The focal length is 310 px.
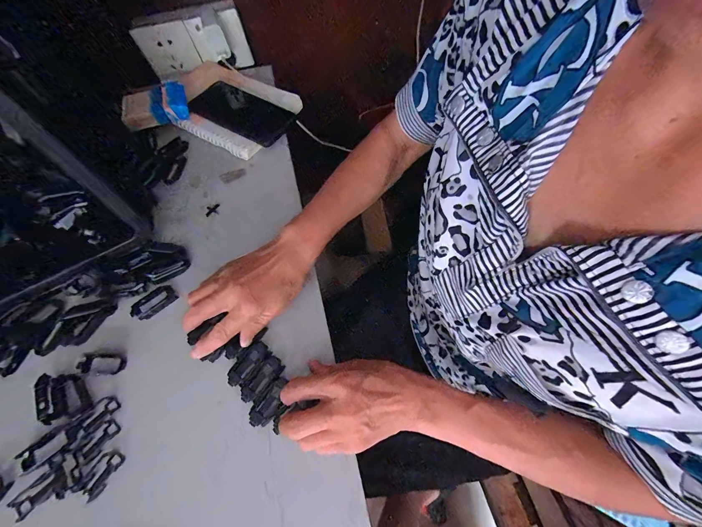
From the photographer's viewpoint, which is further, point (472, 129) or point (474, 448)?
point (474, 448)

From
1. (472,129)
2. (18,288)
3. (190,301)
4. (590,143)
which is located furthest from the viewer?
(18,288)

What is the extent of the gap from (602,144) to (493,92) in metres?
0.069

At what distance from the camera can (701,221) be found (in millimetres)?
130

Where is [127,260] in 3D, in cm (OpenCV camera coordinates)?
(-27.4, -0.4, 37.4)

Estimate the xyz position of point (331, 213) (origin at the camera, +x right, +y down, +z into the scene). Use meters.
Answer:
(-0.023, -0.059, 0.361)

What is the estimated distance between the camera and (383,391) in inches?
10.70

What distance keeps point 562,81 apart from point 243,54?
0.596 m

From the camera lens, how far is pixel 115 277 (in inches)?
14.51

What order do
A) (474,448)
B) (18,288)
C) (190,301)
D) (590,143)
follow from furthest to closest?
1. (18,288)
2. (190,301)
3. (474,448)
4. (590,143)

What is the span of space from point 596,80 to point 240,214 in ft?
1.283

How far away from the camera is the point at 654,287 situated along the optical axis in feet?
0.462

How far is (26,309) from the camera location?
35.6 cm

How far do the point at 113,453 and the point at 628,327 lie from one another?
0.427 m

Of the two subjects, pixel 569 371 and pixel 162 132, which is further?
pixel 162 132

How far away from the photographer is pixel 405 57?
58.3cm

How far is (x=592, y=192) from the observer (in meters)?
0.166

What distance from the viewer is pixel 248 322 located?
1.023 feet

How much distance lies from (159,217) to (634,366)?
48.9 centimetres

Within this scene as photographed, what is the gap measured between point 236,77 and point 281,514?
0.634 m

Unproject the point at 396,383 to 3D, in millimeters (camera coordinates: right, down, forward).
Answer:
(42, 111, 281)

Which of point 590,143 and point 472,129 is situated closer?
point 590,143

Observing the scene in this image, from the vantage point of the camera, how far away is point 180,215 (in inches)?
16.30
